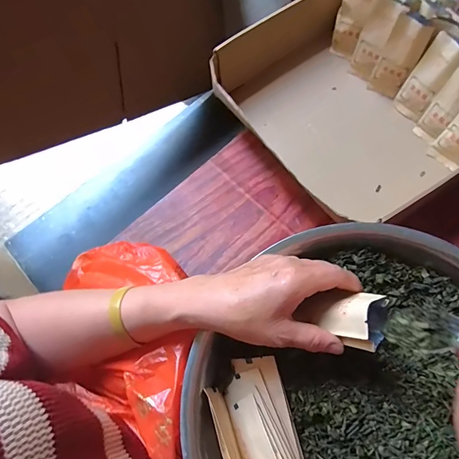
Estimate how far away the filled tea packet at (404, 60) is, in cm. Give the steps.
Endpoints: (421, 16), (382, 95)
Physical size: about 12.3 cm
Size in pixels = sqrt((421 - 382)^2 + (95 - 16)^2) = 88 px
Focal length: about 360 px
Depth = focal length * physical size / size in pixels = 360 * 12.3 / 88 = 50.3 cm
